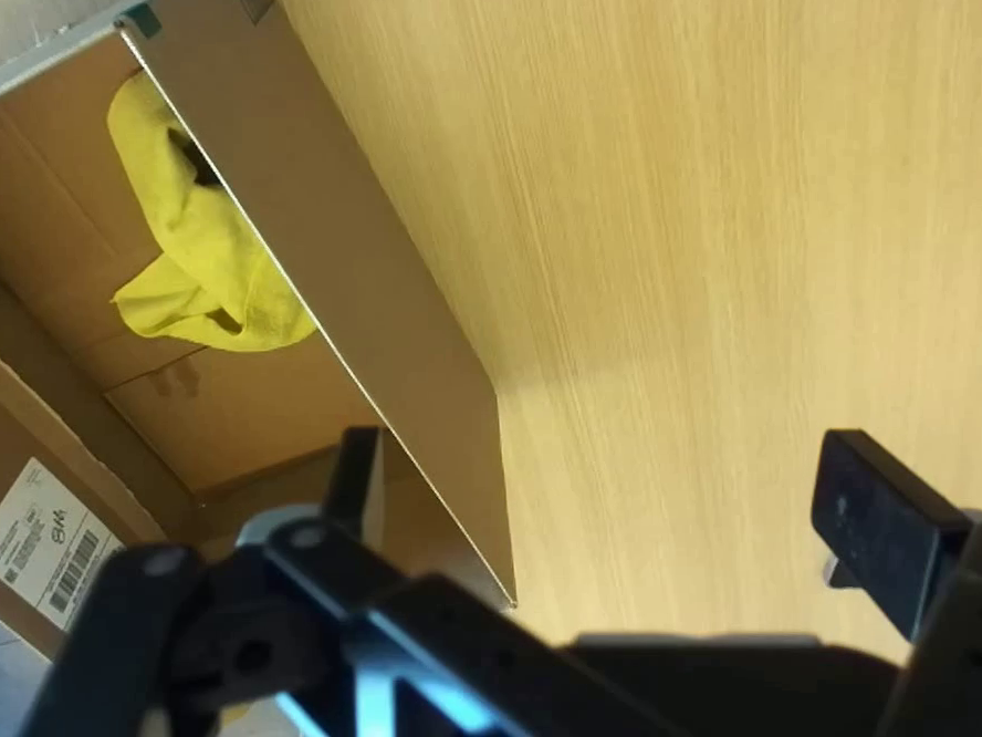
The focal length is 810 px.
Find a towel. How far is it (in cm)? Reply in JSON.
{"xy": [215, 262], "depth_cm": 66.6}
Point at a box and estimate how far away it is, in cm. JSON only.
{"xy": [369, 296], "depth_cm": 56.4}
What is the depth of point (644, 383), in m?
0.82
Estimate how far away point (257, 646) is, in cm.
11.3
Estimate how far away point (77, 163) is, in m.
0.67
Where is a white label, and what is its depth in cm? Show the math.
Position in the image: (45, 542)
Edges: (10, 588), (82, 502)
Apparent size = √((82 − 10)² + (588 − 502)²) = 112 px
Real size ≈ 9.5 cm
Depth = focal length × real size ÷ apparent size = 810 × 9.5 ÷ 112 = 68.7 cm
